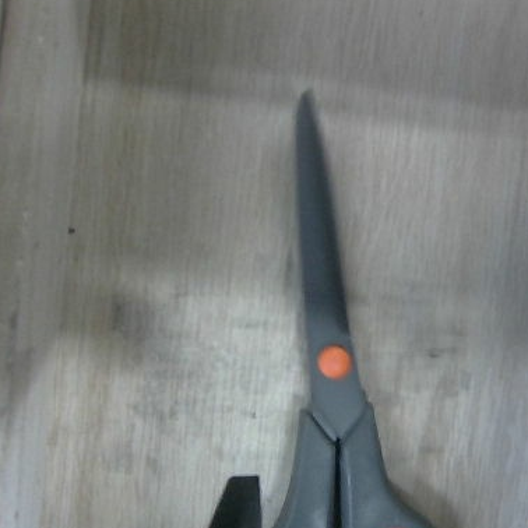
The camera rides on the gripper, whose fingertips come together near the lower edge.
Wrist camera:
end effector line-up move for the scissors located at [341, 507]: 1.5cm to the left, then 1.9cm down
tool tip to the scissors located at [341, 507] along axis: 3.7cm
